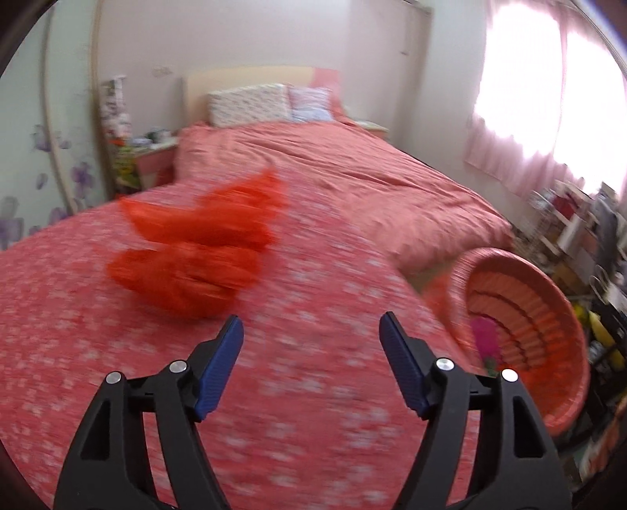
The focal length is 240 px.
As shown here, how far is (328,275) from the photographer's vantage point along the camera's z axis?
0.226 meters

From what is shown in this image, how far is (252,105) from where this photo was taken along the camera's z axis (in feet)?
5.502

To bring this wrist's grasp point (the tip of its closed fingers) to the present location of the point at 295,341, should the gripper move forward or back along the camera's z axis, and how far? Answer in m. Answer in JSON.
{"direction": "forward", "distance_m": 0.042}

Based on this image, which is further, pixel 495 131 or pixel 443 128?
pixel 443 128

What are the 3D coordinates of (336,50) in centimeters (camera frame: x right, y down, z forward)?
(23.9, -207.7, 178.1)

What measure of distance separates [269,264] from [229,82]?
2138 millimetres

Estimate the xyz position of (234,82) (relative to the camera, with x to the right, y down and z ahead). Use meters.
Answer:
(-0.669, -1.496, 1.617)

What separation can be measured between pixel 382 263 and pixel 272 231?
0.125 metres

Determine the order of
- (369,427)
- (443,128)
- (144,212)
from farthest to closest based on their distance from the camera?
(443,128) > (144,212) > (369,427)

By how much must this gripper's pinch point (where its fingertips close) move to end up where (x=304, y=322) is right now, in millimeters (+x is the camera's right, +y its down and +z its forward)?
(-6, 17, 55)

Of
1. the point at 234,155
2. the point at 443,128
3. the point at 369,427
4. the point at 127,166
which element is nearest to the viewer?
the point at 369,427

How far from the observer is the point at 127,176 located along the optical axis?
1.604 meters

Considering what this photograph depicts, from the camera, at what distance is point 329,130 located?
5.637 ft

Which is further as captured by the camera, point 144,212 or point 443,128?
point 443,128

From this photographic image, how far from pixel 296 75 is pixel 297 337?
93.66 inches

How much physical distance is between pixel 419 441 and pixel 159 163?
2104 millimetres

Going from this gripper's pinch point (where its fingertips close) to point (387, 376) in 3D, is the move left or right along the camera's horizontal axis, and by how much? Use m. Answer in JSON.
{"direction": "right", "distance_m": 0.055}

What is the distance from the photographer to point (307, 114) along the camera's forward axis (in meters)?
1.885

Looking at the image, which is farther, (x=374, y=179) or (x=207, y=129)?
(x=207, y=129)

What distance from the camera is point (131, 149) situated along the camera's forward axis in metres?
1.480

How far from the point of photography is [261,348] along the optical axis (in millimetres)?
165

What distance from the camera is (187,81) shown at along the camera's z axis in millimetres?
1435

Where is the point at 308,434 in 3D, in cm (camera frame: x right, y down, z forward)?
(-0.2, 11.1, 12.1)

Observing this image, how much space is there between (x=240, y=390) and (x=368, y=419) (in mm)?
88

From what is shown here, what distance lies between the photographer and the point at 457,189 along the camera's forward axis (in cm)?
107.5

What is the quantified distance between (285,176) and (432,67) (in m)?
3.020

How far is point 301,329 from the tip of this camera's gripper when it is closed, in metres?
0.056
